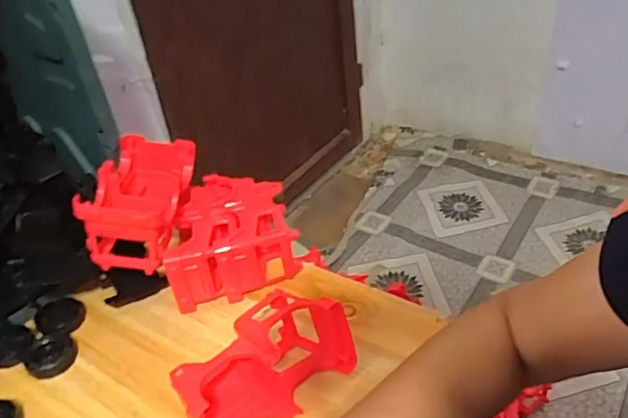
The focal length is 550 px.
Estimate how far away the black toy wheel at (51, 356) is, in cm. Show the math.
Edge pixels: (25, 355), (77, 355)
True size: about 5.1 cm
Size in pixels = 77 - 25 = 52 px
Depth = focal length * true size / size in pixels = 550 * 5.1 / 52 = 53.9 cm
